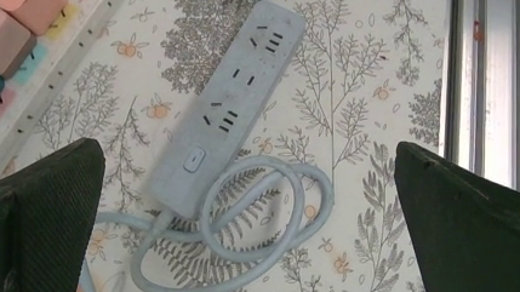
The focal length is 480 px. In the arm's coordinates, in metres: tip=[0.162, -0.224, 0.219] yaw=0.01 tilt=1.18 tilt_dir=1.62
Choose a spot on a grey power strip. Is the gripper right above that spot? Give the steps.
Grey power strip: at (229, 102)
Where the gripper would land: (281, 204)
Error right in the picture ≈ -0.035 m
Error up in the picture ≈ 0.071 m
Picture right, in the arm's axes = (cos(yaw), sin(yaw)) = (cos(0.01), sin(0.01)) = (1.000, 0.010)
Picture up, in the arm's axes = (-sin(yaw), cos(yaw)) = (-0.010, 1.000)
Move = error right × picture right + error up × picture up = -0.035 × (1.000, 0.010) + 0.071 × (-0.010, 1.000) = (-0.036, 0.071) m
New position = tip + move = (0.162, -0.224) + (-0.036, 0.071) = (0.126, -0.153) m
Distance to move = √((-0.036)² + 0.071²) = 0.080 m
Lined up (within 0.02 m)? 0.080 ≥ 0.02, so no
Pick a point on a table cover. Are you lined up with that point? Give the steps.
Table cover: at (380, 114)
Where the gripper would land: (281, 204)
Error right in the picture ≈ 0.078 m
Error up in the picture ≈ 0.067 m
Picture right, in the arm's axes = (cos(yaw), sin(yaw)) = (cos(0.01), sin(0.01)) = (1.000, 0.010)
Picture up, in the arm's axes = (-sin(yaw), cos(yaw)) = (-0.010, 1.000)
Move = error right × picture right + error up × picture up = 0.078 × (1.000, 0.010) + 0.067 × (-0.010, 1.000) = (0.077, 0.068) m
New position = tip + move = (0.162, -0.224) + (0.077, 0.068) = (0.239, -0.156) m
Distance to move = √(0.077² + 0.068²) = 0.103 m
Lined up (within 0.02 m)? 0.103 ≥ 0.02, so no
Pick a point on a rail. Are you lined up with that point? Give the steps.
Rail: at (508, 41)
Where the gripper would land: (281, 204)
Error right in the picture ≈ 0.183 m
Error up in the picture ≈ 0.124 m
Picture right, in the arm's axes = (cos(yaw), sin(yaw)) = (cos(0.01), sin(0.01)) = (1.000, 0.010)
Picture up, in the arm's axes = (-sin(yaw), cos(yaw)) = (-0.010, 1.000)
Move = error right × picture right + error up × picture up = 0.183 × (1.000, 0.010) + 0.124 × (-0.010, 1.000) = (0.182, 0.126) m
New position = tip + move = (0.162, -0.224) + (0.182, 0.126) = (0.344, -0.098) m
Distance to move = √(0.182² + 0.126²) = 0.221 m
Lined up (within 0.02 m)? 0.221 ≥ 0.02, so no
